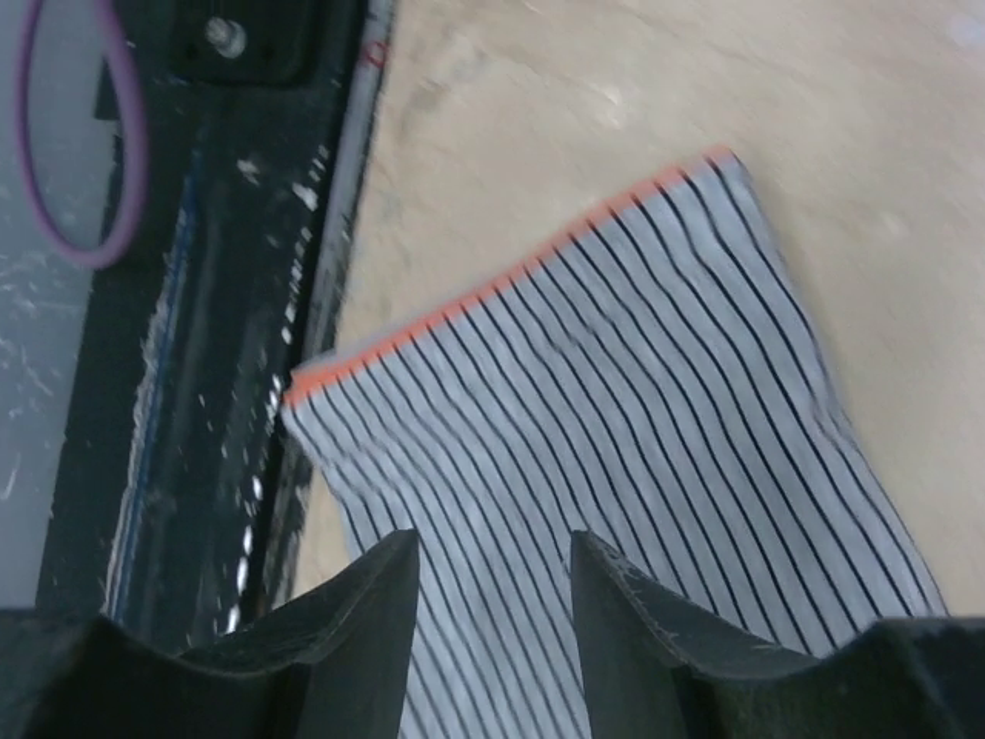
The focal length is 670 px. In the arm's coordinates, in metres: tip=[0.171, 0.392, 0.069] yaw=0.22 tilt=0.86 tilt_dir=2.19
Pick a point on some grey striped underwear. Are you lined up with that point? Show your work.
Grey striped underwear: at (604, 401)
Where the gripper would land if lowered vertically: (573, 503)
Error right in the image ≈ 0.010 m
Error up in the image ≈ 0.031 m
Image right, in the arm's axes = (cos(yaw), sin(yaw)) = (cos(0.22), sin(0.22)) = (0.976, 0.218)
Image up, in the arm's axes = (-sin(yaw), cos(yaw)) = (-0.218, 0.976)
Move = error right × image right + error up × image up = 0.010 × (0.976, 0.218) + 0.031 × (-0.218, 0.976) = (0.003, 0.032) m
Goal = tip + move = (0.171, 0.392) + (0.003, 0.032) = (0.174, 0.424) m
Length of the move = √(0.003² + 0.032²) = 0.032 m
Lined up (within 0.02 m)? 0.032 ≥ 0.02, so no
